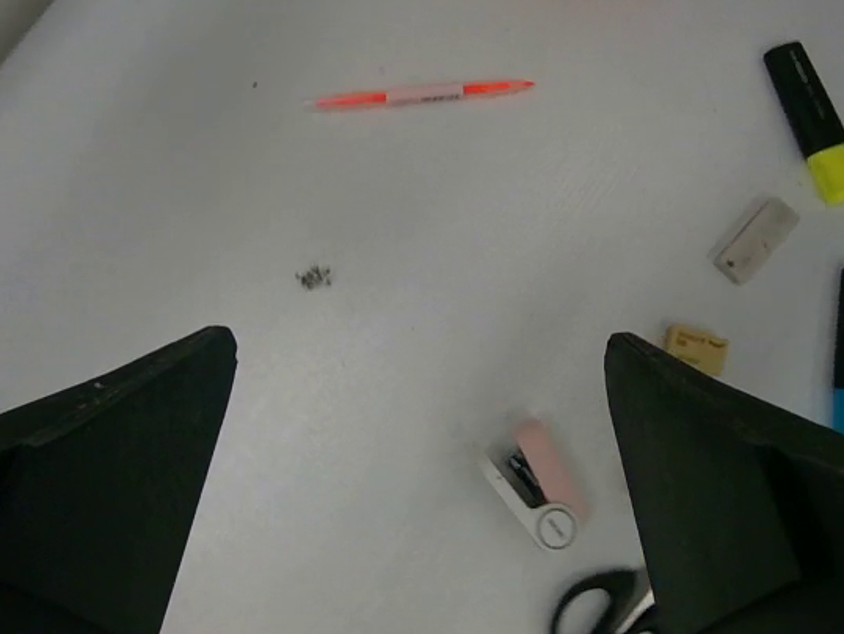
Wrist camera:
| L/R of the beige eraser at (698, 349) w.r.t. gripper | Right |
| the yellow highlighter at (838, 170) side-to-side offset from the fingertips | Right 23.9 cm |
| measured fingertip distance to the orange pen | 27.0 cm |
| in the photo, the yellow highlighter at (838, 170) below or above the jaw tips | Above |
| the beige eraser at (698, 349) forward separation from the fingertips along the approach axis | 10.6 cm |
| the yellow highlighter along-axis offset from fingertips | 19.3 cm |
